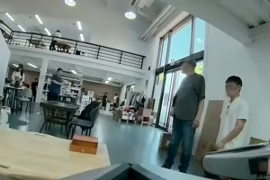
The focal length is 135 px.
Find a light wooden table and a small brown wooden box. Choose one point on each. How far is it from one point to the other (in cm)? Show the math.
Light wooden table: at (9, 152), depth ≈ 72.3 cm
Small brown wooden box: at (83, 144), depth ≈ 118.0 cm
Difference in the image plane ≈ 41.1 cm
Depth difference = 118.0 − 72.3 = 45.7 cm
Total distance = √(difference in the image plane² + depth difference²) = √(41.1² + 45.7²) = 61.5 cm
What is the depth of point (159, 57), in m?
6.239
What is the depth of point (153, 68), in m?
6.210
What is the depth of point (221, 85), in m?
2.457
